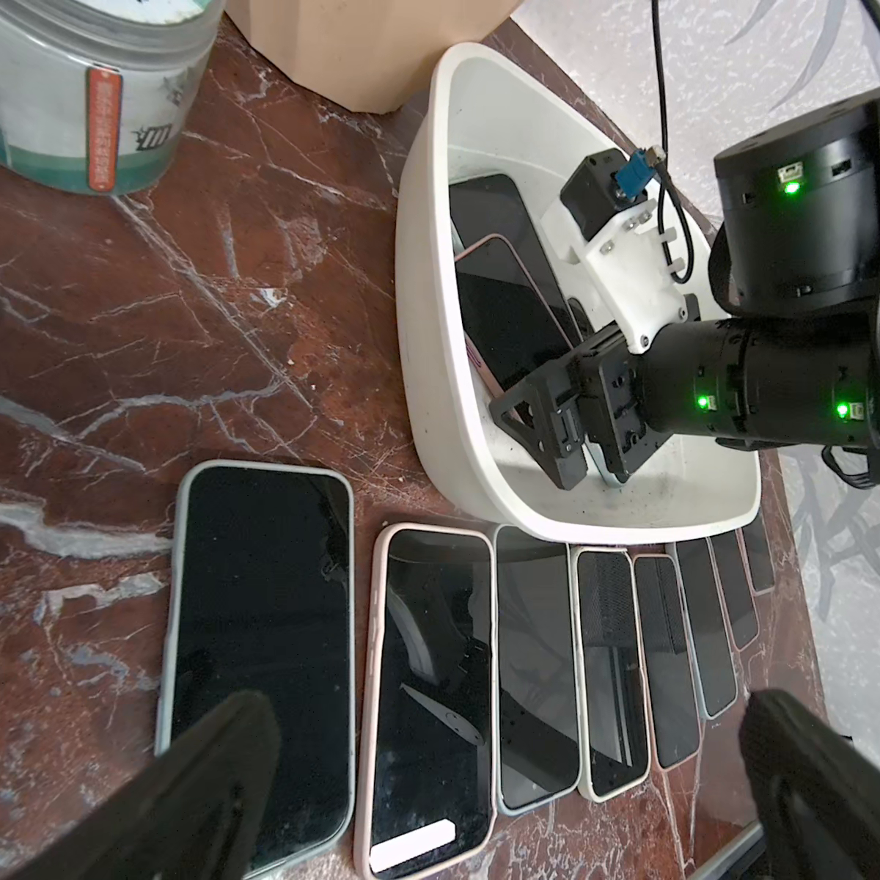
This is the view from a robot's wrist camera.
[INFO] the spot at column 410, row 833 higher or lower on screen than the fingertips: lower
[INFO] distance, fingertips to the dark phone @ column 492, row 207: 32.7 centimeters
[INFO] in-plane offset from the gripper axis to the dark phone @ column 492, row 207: 1.0 centimeters to the left, 6.7 centimeters up
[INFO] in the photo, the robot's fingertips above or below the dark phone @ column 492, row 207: below
